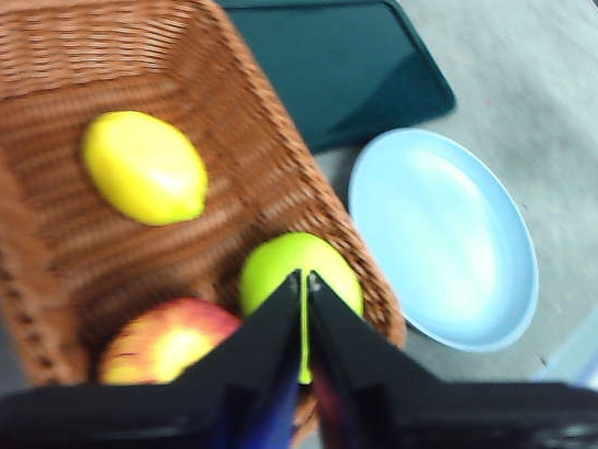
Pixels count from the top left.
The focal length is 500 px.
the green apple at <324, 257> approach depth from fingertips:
14.2 cm.
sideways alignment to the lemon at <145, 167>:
Left: 8.9 cm.
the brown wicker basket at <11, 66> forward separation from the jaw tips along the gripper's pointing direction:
19.7 cm.
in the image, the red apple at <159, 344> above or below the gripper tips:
Below.
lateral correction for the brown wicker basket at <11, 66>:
Left: 17.9 cm.
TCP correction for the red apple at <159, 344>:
Left: 6.7 cm / down: 7.8 cm.
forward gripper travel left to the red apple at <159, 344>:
7.6 cm.
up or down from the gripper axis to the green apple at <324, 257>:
Down.
